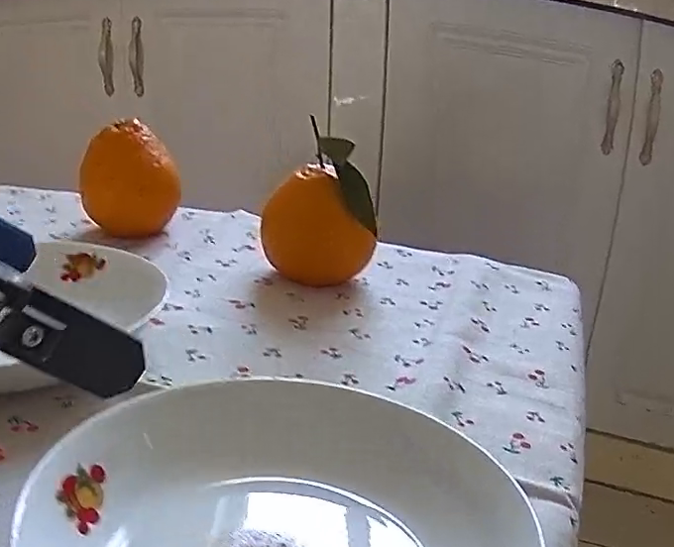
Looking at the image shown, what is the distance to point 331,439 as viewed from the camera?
30.6 cm

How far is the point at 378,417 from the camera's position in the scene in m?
0.31

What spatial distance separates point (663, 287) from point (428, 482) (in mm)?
949

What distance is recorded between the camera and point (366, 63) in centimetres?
113.1

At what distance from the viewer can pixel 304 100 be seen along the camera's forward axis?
3.871 ft

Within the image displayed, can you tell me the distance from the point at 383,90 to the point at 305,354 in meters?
0.80

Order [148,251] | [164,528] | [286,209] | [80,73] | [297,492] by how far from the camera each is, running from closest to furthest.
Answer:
[164,528] < [297,492] < [286,209] < [148,251] < [80,73]

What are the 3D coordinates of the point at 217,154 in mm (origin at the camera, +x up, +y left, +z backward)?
(207, 197, -1252)

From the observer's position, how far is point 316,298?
1.605 ft

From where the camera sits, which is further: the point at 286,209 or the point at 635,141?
the point at 635,141

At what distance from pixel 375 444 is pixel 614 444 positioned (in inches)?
40.83

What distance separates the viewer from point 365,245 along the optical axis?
49.6cm

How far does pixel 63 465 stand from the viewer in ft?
0.82

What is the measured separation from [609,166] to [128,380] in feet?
3.38

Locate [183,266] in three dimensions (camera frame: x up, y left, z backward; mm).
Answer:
(6, 109, -524)

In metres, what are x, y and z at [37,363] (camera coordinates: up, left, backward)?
(-0.019, 0.068, -0.157)

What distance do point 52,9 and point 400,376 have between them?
1.13m

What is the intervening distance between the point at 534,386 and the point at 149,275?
23.4 centimetres

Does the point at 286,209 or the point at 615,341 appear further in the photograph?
the point at 615,341

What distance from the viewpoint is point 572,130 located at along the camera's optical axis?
42.19 inches

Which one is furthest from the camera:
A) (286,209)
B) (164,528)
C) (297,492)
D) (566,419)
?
(286,209)

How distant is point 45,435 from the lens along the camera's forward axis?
314mm

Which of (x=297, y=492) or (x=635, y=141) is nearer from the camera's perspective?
(x=297, y=492)
